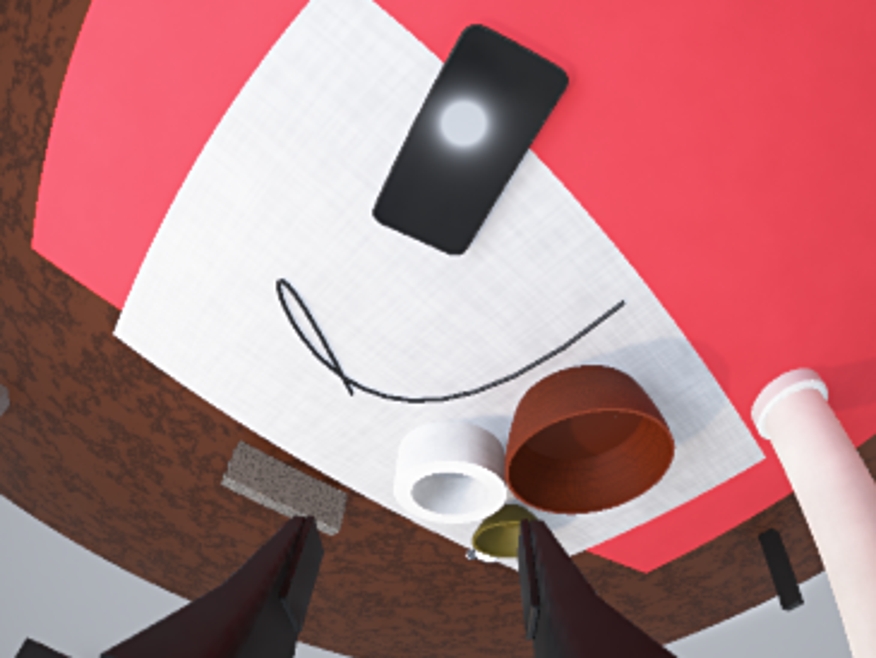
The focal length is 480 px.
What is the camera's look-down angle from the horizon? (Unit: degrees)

~54 deg.

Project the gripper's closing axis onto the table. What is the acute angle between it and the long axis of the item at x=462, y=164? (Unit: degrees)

~62 deg.

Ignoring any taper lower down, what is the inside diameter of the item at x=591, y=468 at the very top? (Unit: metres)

~0.144 m.

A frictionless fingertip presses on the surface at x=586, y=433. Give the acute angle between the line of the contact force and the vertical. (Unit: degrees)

~0 deg.

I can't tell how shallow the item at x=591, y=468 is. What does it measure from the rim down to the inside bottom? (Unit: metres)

~0.059 m.

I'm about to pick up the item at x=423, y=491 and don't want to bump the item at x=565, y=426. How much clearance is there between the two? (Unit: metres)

~0.010 m.

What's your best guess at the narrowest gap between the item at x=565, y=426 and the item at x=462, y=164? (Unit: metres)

~0.134 m.

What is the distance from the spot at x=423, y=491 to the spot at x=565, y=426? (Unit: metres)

~0.160 m.

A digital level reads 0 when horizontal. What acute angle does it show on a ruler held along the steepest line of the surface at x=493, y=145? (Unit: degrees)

~0 deg.

